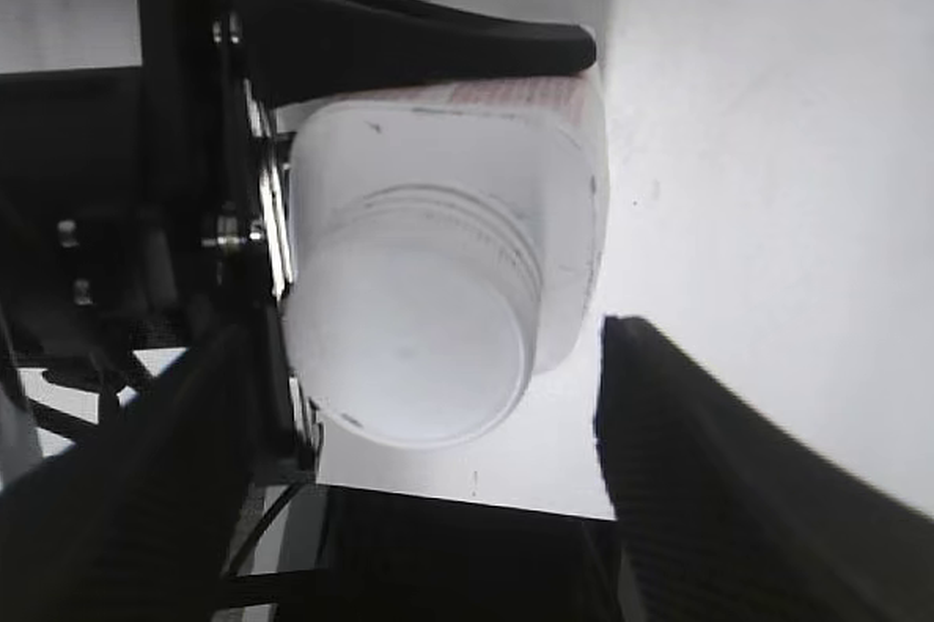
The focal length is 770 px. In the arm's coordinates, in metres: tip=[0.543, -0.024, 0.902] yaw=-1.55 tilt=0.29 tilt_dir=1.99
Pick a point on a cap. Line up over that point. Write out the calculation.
Cap: at (408, 347)
Where the gripper would land: (426, 378)
Error right in the picture ≈ -0.002 m
Error up in the picture ≈ 0.009 m
Picture right, in the arm's axes = (cos(yaw), sin(yaw)) = (cos(-1.55), sin(-1.55)) = (0.021, -1.000)
Picture up, in the arm's axes = (-sin(yaw), cos(yaw)) = (1.000, 0.021)
Move = error right · picture right + error up · picture up = -0.002 · (0.021, -1.000) + 0.009 · (1.000, 0.021) = (0.009, 0.002) m
Target = tip + move = (0.543, -0.024) + (0.009, 0.002) = (0.552, -0.022) m
Length of the move = √(0.009² + 0.002²) = 0.009 m
Lined up before the move (within 0.02 m)? 0.009 < 0.02, so yes
